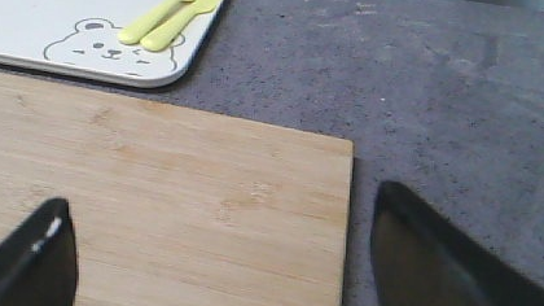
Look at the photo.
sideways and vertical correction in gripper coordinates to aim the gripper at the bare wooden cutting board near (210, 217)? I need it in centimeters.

0.8 cm left / 13.8 cm down.

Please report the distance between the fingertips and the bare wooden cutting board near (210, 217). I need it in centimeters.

25.1 cm.

